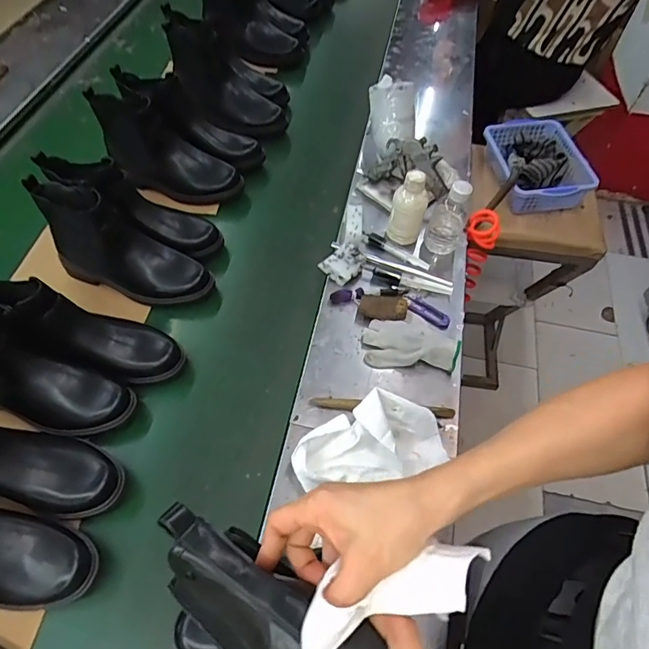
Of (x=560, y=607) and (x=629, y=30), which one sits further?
(x=629, y=30)

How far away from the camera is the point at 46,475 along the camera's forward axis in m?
0.556

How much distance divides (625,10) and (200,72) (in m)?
1.172

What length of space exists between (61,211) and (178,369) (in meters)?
0.300

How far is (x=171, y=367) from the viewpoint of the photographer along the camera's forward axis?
26.92 inches

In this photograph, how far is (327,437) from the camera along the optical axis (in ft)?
1.936

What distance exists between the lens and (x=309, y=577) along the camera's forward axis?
1.037 feet

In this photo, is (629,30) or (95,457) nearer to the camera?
(95,457)

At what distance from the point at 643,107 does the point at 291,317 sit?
1.772 m

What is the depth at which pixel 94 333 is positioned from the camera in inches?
25.30

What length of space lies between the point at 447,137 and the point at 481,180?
0.632ft

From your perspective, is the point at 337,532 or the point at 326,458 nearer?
the point at 337,532

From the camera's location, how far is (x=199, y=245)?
79.2cm

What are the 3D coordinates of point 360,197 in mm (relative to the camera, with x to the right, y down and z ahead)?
(69, -242, 870)

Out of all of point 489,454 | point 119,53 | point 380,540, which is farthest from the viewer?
point 119,53

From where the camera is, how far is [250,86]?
1.048 metres

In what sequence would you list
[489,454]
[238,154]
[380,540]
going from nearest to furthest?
[380,540]
[489,454]
[238,154]

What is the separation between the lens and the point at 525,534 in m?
0.475

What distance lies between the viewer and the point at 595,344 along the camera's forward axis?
5.701 ft

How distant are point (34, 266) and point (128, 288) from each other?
18.1 centimetres

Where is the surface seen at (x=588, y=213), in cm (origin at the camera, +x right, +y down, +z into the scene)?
(55.1, -23.3, 95.3)

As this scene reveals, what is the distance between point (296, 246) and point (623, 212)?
194.0cm

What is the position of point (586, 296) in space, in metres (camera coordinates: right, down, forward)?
(0.993, -0.105, 1.734)
